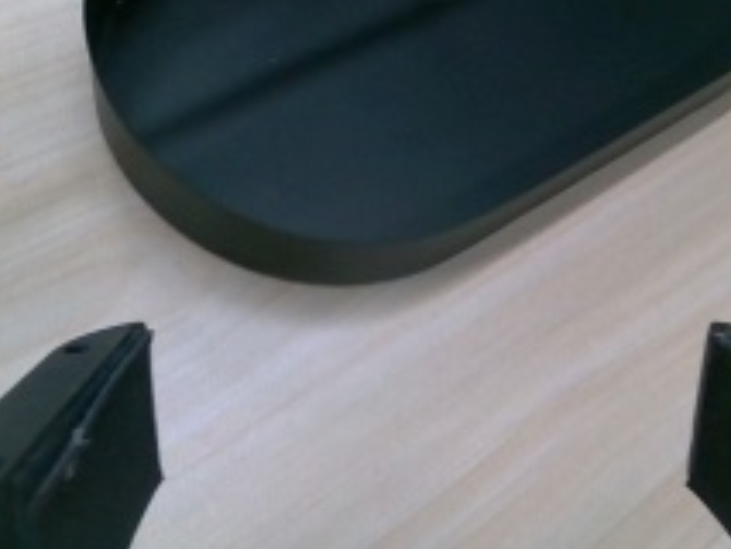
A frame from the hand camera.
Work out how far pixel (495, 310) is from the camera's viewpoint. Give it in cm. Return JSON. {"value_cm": 23.9}
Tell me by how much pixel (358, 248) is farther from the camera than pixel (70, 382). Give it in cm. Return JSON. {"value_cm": 12.7}
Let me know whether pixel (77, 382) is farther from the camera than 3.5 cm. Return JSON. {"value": true}
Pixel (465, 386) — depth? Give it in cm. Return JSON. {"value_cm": 22.5}
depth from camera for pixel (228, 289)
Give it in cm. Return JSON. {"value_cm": 22.1}
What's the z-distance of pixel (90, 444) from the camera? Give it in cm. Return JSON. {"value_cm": 7.7}
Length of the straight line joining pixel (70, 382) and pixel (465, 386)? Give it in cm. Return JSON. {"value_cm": 16.0}
